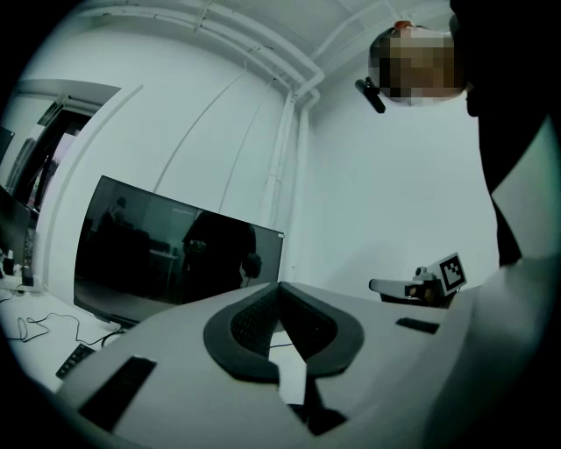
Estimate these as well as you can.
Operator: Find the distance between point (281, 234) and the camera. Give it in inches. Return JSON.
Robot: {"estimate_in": 19.1}
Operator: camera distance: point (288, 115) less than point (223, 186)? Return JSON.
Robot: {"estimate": false}
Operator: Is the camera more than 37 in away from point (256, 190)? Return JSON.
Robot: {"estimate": false}
